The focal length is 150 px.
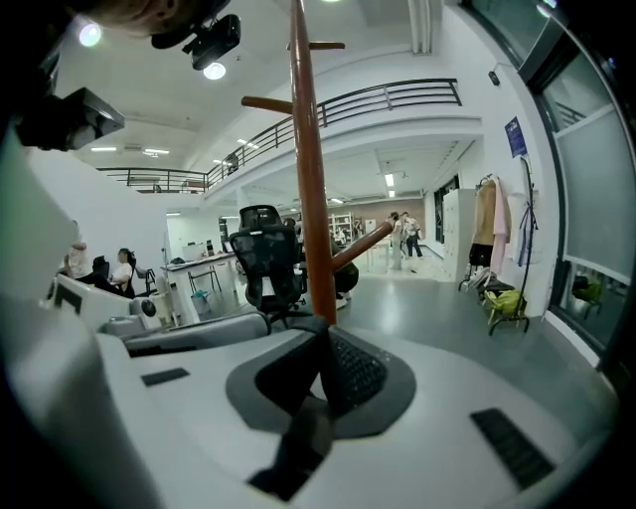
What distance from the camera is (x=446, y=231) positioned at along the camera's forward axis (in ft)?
8.521

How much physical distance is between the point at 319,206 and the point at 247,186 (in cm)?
445.4

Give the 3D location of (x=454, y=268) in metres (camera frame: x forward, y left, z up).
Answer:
(2.249, -2.502, -0.316)

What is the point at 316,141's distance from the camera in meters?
0.153

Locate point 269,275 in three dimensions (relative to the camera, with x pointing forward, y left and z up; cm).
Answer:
(119.9, 42.1, -19.8)

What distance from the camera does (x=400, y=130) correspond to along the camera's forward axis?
6.094 ft

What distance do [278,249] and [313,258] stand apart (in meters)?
0.993

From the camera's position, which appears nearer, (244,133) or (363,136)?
(363,136)

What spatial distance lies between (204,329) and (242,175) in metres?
4.454

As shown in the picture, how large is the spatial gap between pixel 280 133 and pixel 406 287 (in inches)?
172.06

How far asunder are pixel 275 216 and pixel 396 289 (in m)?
2.330

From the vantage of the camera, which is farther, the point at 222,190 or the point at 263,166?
the point at 222,190

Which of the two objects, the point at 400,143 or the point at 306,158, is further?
the point at 400,143

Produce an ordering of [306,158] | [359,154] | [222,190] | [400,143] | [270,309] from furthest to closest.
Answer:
[222,190]
[359,154]
[400,143]
[270,309]
[306,158]

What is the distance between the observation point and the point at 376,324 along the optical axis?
1542mm

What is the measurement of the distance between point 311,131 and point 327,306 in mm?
215

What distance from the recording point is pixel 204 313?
1.754m

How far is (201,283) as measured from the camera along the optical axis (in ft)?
8.107

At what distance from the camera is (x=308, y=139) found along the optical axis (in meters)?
0.151

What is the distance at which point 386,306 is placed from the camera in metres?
1.915

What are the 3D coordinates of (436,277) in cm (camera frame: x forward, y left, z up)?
(270.7, -246.6, -55.0)

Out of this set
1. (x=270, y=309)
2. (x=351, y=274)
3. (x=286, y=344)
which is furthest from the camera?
(x=351, y=274)

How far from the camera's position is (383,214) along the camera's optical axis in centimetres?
527.5
